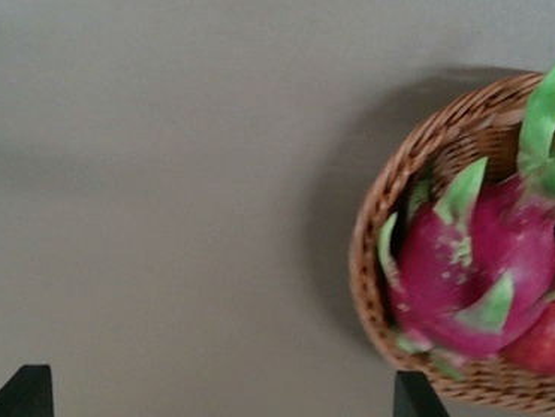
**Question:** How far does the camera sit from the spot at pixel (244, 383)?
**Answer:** Around 49.3 centimetres

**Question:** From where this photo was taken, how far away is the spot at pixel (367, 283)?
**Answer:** Around 39.1 centimetres

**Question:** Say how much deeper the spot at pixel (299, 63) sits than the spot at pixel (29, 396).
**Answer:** Around 27.2 centimetres

